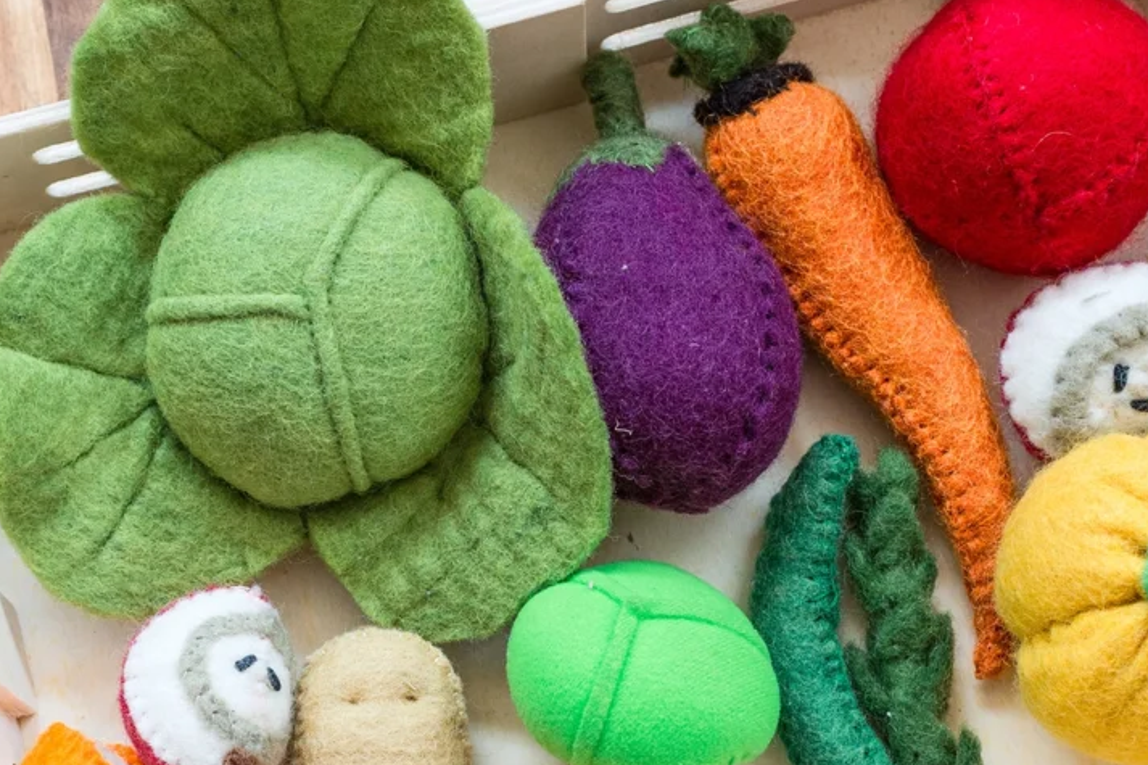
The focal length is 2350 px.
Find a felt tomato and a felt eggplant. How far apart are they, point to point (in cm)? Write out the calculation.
Felt tomato: pixel (1032, 123), depth ≈ 54.8 cm
Felt eggplant: pixel (672, 308), depth ≈ 53.8 cm
Gap in the image plane ≈ 9.6 cm
Depth gap = 54.8 - 53.8 = 1.0 cm
Straight-line distance = sqrt(gap in the image plane^2 + depth gap^2) = sqrt(9.6^2 + 1.0^2) = 9.7 cm
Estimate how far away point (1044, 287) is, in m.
0.571
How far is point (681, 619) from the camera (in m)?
0.538
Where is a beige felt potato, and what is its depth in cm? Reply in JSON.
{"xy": [379, 759], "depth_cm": 54.4}
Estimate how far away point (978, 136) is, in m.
0.552
